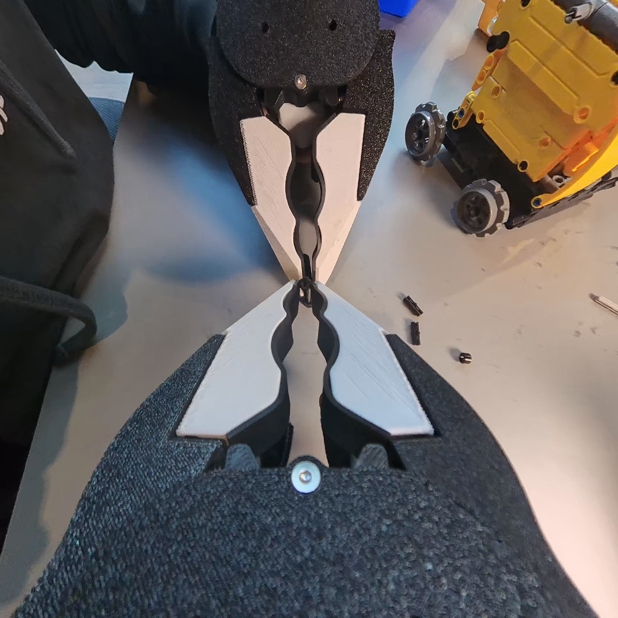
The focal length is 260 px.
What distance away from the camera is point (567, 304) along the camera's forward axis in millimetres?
186

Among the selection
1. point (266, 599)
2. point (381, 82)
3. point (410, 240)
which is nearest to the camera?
point (266, 599)

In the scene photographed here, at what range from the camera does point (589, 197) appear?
0.214 m

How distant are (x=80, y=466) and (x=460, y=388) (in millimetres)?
241

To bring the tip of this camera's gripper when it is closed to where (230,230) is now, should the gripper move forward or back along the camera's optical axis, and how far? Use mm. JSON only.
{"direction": "forward", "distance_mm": 55}

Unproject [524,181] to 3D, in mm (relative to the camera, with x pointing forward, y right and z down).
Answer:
(176, 146, -87)

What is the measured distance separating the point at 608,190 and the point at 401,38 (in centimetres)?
25.3

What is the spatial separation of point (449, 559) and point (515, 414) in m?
0.166

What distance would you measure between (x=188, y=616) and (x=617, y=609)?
232 millimetres

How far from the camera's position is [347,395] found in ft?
0.239

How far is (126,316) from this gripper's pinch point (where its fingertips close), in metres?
0.137

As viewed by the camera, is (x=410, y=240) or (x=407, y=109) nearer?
(x=410, y=240)

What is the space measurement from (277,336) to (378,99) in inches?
4.99

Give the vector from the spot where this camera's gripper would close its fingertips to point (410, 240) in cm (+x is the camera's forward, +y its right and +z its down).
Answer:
(5.1, 8.0, -3.9)

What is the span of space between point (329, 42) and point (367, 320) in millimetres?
126

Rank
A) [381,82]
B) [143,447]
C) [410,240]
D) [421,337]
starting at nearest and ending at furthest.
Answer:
[143,447], [381,82], [421,337], [410,240]

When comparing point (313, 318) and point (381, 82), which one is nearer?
point (381, 82)

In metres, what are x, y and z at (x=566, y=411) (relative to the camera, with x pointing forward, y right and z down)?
(0.164, 0.163, 0.065)

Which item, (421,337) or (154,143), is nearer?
(421,337)

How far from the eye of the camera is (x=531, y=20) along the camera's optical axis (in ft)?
0.436

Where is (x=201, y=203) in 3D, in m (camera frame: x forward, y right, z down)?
(0.216, -0.089, -0.088)

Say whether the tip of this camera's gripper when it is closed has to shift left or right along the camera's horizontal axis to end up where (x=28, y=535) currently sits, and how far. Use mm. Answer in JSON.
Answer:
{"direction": "left", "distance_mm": 158}

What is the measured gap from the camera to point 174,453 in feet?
0.194

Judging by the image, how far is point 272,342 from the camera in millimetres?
91

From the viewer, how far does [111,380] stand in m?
0.172

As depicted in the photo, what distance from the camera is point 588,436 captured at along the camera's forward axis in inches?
6.28

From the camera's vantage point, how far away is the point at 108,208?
201 mm
